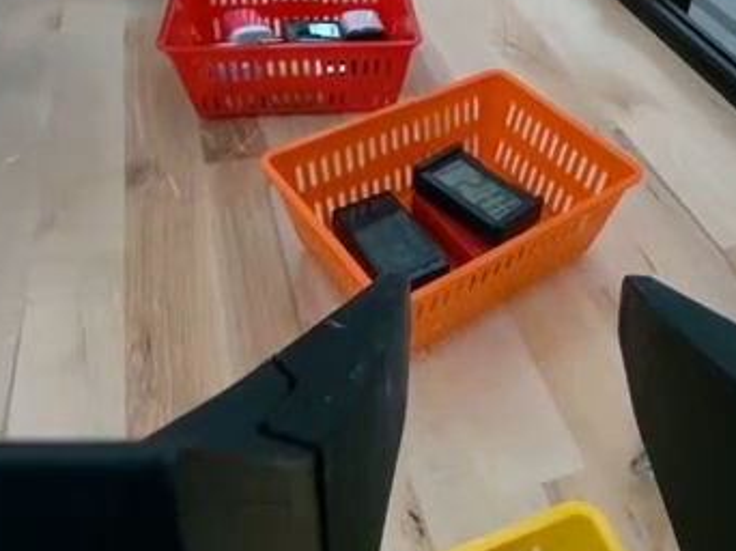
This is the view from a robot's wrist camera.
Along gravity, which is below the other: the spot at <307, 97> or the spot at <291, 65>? It's the spot at <307, 97>.
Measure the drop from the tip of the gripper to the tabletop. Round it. The drop is 0.19 m.
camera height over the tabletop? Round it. It's 0.27 m up.
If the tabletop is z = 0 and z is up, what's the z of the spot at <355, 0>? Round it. It's 0.03 m up.
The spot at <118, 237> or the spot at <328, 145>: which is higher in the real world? The spot at <328, 145> is higher.
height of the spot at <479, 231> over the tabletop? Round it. Its height is 0.03 m.
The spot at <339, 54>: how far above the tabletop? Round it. Its height is 0.05 m.
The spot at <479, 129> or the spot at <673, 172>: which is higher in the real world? It's the spot at <479, 129>.
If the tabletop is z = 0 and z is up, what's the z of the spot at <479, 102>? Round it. Its height is 0.04 m.
